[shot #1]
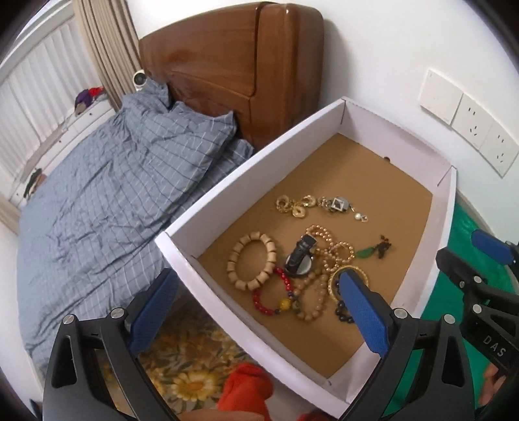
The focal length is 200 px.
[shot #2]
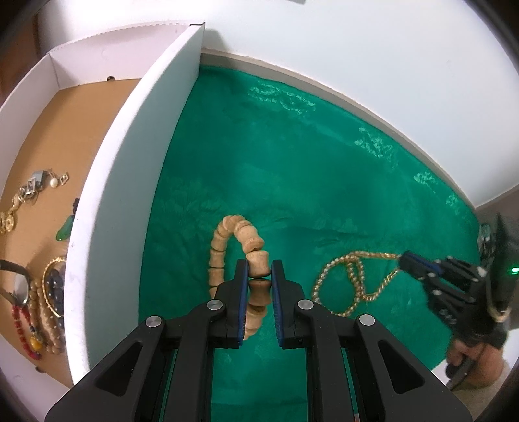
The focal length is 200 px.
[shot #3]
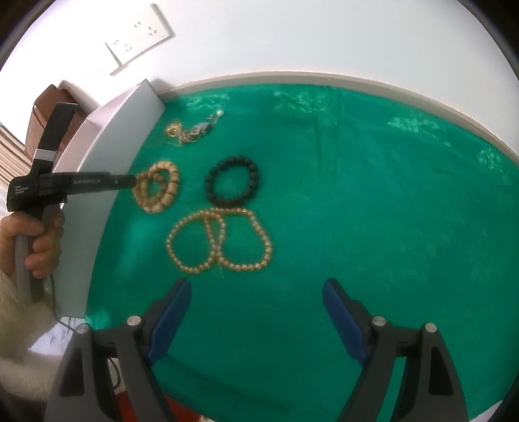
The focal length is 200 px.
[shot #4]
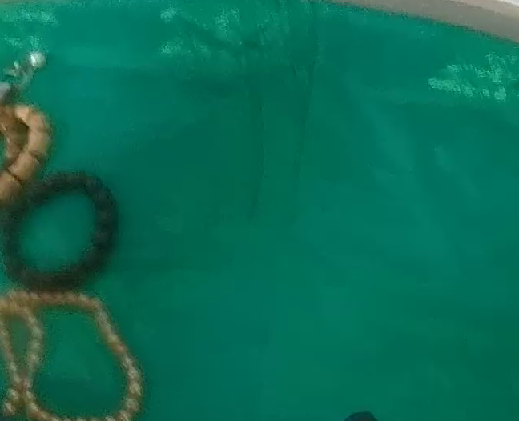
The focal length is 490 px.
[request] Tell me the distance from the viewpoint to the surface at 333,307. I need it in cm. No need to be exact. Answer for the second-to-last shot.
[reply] ~9 centimeters.
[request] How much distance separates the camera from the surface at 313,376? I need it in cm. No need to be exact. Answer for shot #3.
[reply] ~15 centimeters.
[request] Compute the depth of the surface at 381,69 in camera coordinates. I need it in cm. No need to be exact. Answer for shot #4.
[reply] ~30 centimeters.
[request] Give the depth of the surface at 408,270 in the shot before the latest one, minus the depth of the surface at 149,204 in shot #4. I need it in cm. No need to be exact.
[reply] -10 centimeters.
